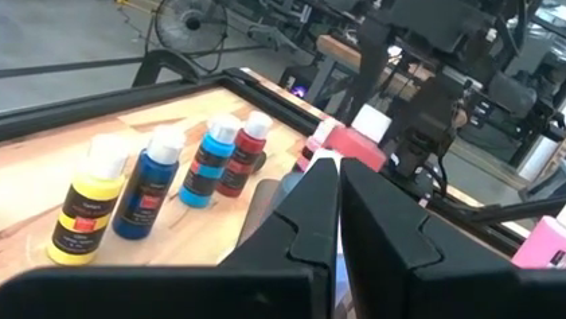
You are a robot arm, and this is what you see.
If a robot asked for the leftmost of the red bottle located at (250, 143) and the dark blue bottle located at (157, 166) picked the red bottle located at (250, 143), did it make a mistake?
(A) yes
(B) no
A
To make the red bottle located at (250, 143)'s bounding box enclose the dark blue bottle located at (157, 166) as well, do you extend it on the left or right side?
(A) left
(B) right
A
